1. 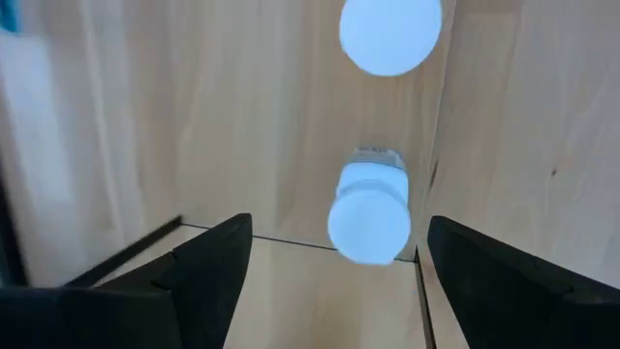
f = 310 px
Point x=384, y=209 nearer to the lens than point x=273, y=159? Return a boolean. true
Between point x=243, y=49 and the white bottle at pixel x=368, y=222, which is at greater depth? point x=243, y=49
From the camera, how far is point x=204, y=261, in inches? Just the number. 2.8
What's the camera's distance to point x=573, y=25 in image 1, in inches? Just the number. 8.4
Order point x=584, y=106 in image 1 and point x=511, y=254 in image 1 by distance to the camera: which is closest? point x=511, y=254 in image 1
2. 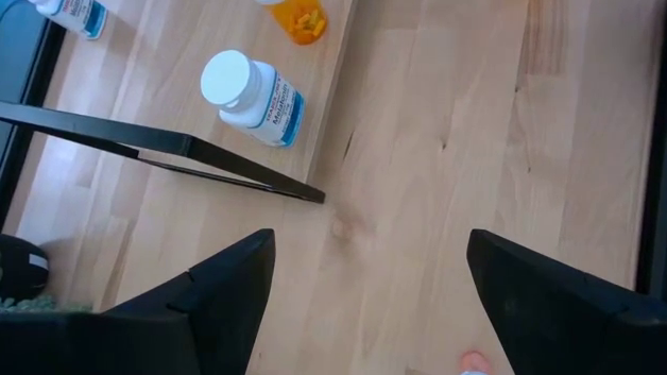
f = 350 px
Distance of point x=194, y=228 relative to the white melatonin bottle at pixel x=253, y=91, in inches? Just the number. 8.0
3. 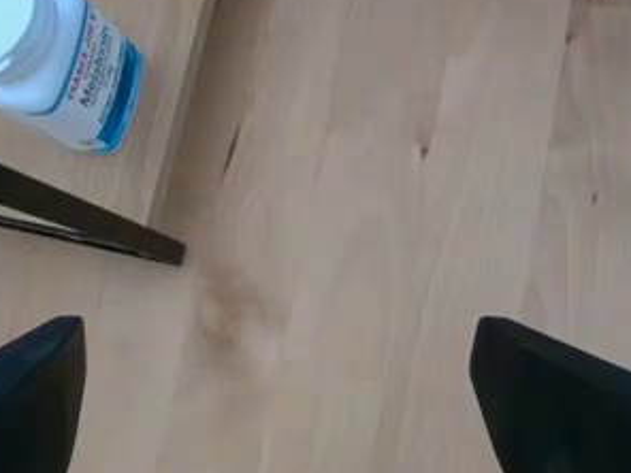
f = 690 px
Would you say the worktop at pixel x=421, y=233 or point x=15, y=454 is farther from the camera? worktop at pixel x=421, y=233
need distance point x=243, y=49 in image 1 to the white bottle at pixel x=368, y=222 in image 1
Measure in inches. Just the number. 6.1
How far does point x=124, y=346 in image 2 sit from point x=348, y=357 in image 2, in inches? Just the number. 11.1
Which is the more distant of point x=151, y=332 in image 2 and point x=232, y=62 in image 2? point x=232, y=62 in image 2
